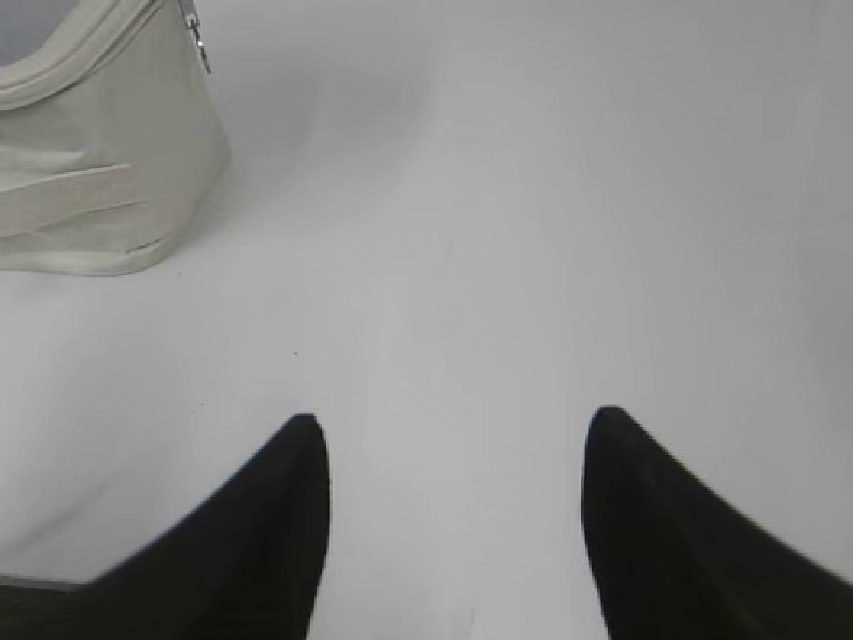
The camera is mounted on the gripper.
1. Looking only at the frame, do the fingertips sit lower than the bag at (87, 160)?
Yes.
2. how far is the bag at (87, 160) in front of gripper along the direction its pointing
26.2cm.
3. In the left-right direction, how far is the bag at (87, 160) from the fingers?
17.9cm to the left.
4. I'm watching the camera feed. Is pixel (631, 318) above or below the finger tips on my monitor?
Above.
